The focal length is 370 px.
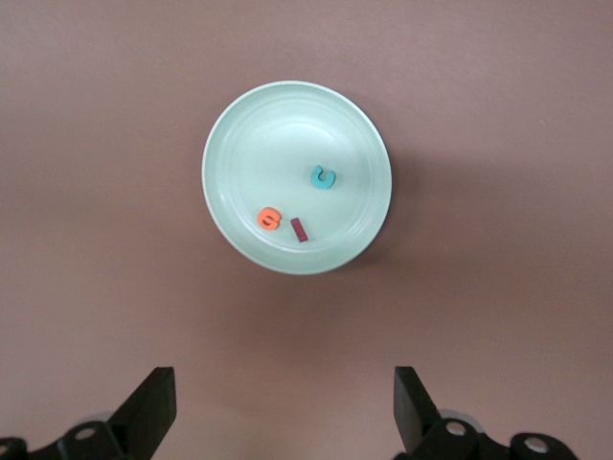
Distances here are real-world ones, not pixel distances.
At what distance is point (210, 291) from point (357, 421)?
25.7 centimetres

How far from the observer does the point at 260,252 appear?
414mm

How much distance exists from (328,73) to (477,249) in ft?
0.767

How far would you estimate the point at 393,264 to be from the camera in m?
0.407

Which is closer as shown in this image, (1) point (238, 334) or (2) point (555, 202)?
(2) point (555, 202)

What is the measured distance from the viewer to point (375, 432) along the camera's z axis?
0.486 metres

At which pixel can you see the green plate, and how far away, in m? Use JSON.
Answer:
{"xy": [239, 162], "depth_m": 0.395}

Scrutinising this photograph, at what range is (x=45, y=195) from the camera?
471 mm

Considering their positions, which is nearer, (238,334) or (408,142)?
(408,142)

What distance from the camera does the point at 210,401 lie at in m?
0.528

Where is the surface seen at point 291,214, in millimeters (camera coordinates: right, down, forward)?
(-19, -22, 406)

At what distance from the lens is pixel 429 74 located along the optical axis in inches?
13.42

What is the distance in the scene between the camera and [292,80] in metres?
0.339

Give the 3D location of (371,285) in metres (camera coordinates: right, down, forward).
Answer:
(0.070, 0.058, 0.421)

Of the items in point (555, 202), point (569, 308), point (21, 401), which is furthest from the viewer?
point (21, 401)

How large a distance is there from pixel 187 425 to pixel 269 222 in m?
0.362

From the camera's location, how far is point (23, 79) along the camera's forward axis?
1.392 feet

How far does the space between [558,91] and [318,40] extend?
0.221 meters
